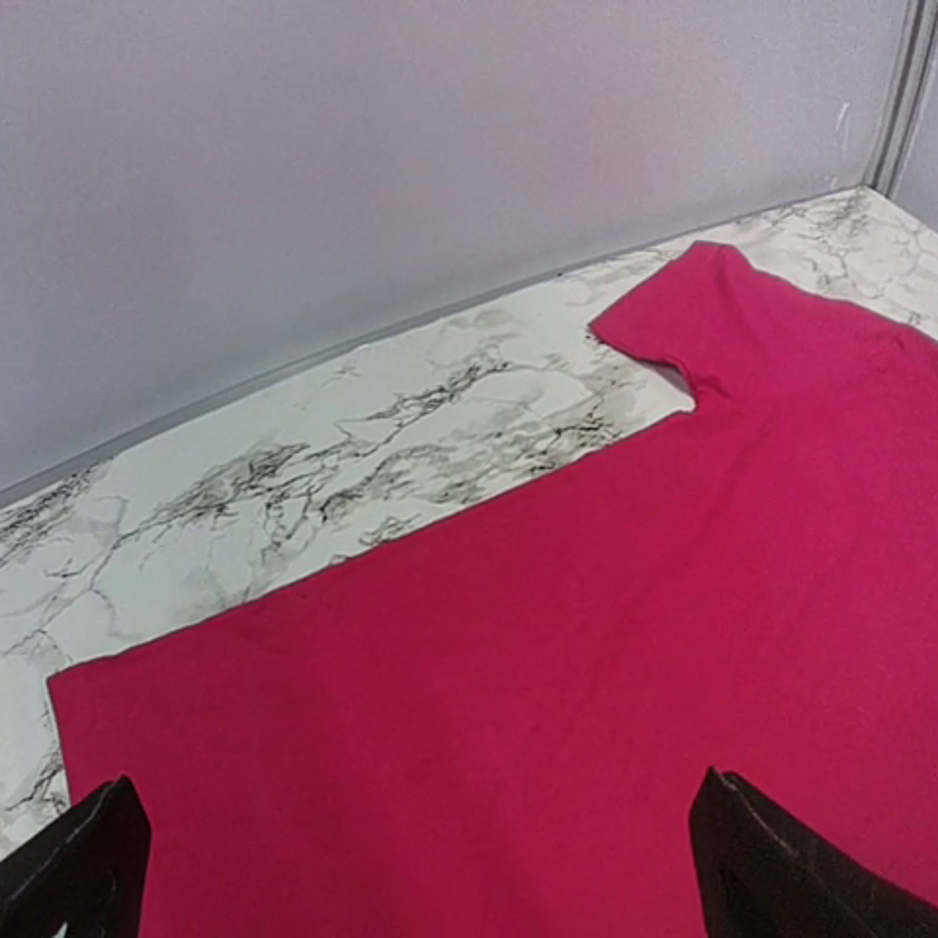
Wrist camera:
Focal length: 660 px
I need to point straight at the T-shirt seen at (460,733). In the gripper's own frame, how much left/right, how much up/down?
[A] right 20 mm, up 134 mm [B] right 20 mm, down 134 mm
[B]
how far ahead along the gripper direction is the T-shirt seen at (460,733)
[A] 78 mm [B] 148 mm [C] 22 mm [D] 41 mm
[B]
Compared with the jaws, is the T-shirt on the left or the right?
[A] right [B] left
[A]
